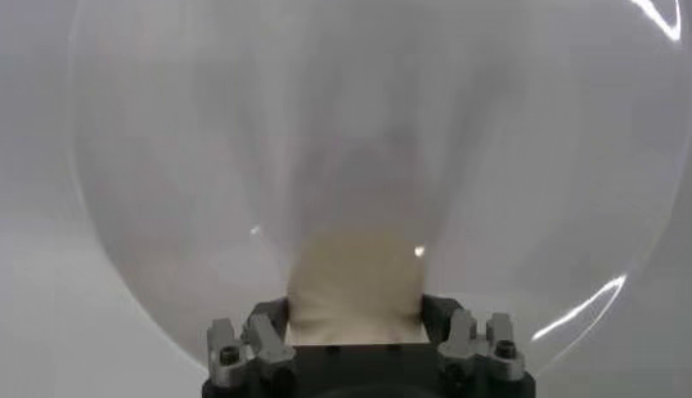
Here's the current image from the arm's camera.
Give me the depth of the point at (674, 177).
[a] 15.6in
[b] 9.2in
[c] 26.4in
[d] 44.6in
b

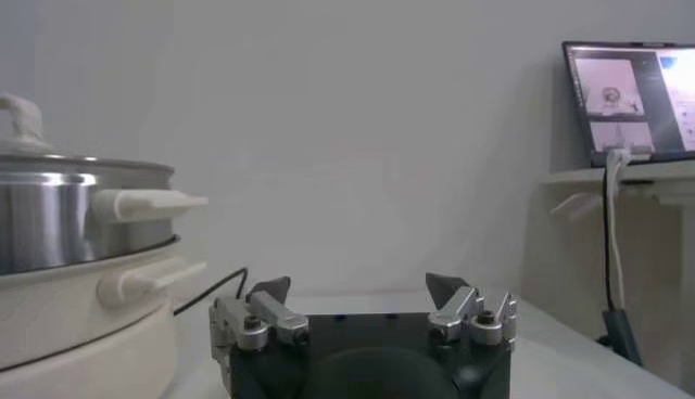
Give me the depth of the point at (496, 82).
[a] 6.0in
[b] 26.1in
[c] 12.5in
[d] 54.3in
b

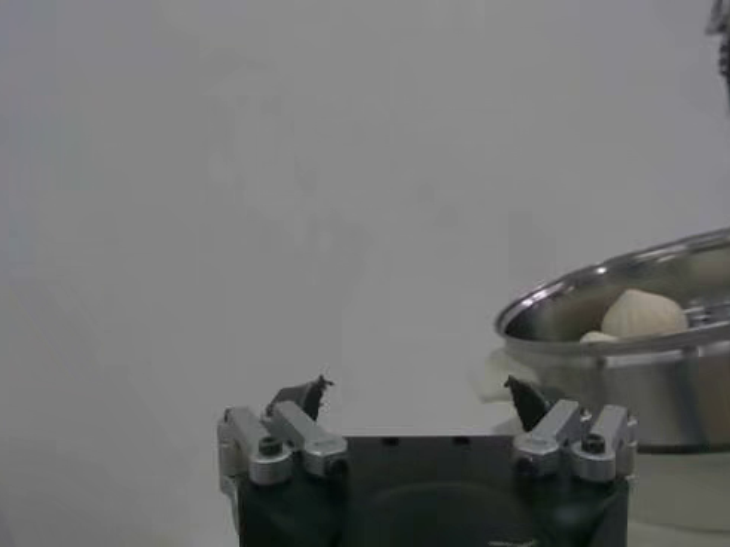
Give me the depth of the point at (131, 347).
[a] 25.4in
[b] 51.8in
a

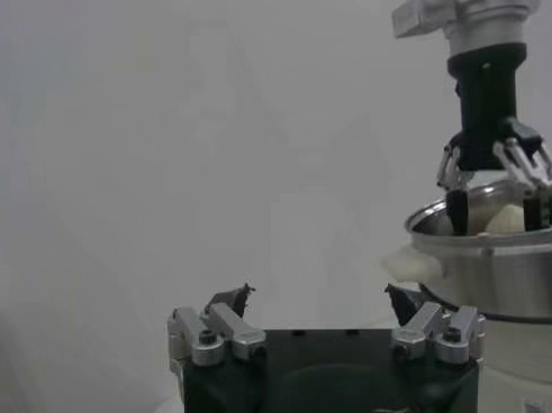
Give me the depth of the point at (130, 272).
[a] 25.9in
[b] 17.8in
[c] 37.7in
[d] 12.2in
a

